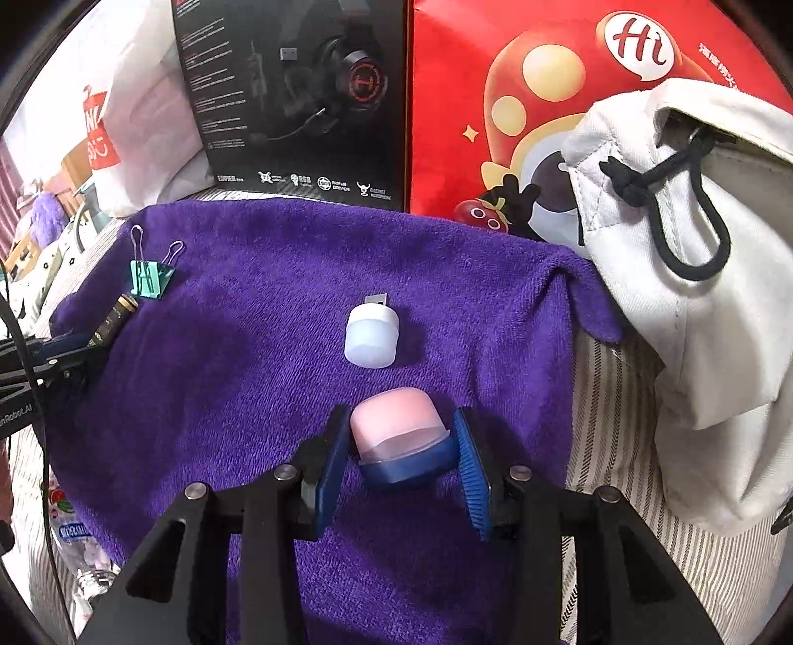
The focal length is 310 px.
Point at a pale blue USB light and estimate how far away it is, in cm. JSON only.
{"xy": [372, 336], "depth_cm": 12.5}
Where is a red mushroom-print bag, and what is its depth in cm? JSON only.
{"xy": [521, 109], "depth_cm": 10.1}
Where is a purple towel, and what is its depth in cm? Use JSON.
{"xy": [238, 357], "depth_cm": 14.0}
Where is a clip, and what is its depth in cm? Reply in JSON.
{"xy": [150, 279], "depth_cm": 15.8}
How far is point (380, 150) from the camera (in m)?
0.168
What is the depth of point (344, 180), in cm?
19.7
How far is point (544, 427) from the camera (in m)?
0.098
